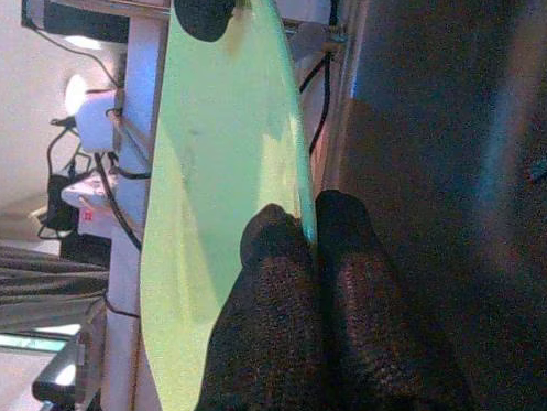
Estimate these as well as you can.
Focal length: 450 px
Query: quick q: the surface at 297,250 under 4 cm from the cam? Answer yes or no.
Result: no
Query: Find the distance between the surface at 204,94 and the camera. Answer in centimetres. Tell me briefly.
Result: In this image, the depth of the surface at 204,94 is roughly 19.7 cm.
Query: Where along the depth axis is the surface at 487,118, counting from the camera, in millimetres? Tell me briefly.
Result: Along the camera's viewing axis, the surface at 487,118 is 436 mm out.
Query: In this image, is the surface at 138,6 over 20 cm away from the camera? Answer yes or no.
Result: yes
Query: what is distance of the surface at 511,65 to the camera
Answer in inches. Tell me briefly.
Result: Relative to the camera, the surface at 511,65 sits at a depth of 16.7 in.
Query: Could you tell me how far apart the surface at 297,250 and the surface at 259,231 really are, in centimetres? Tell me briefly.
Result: The real-world distance between the surface at 297,250 and the surface at 259,231 is approximately 1.1 cm.
